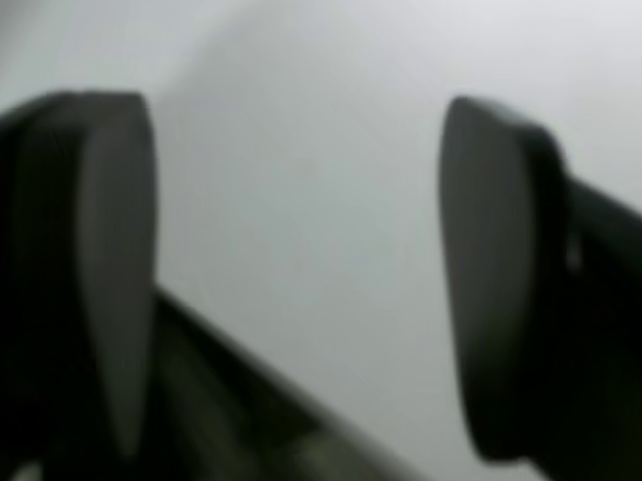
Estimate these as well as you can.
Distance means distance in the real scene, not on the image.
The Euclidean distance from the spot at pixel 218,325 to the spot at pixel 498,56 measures 113 millimetres.
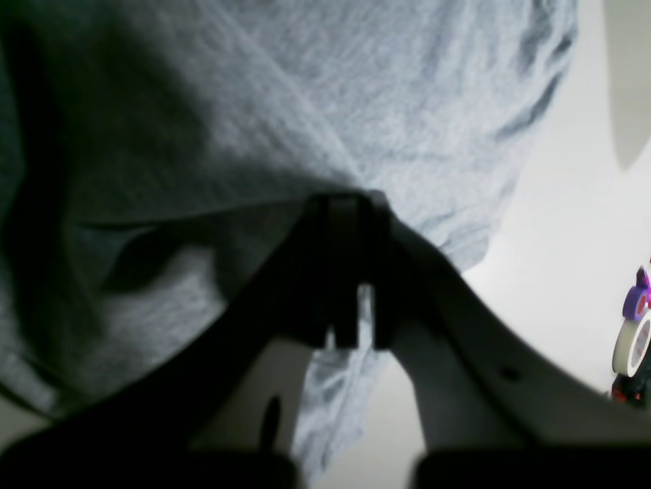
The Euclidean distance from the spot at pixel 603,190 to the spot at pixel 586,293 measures 125 millimetres.
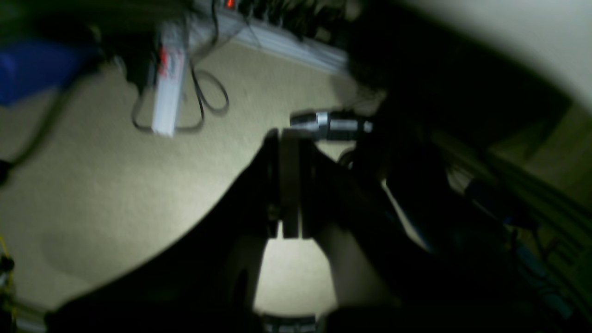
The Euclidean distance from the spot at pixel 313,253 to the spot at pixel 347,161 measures 497 millimetres.
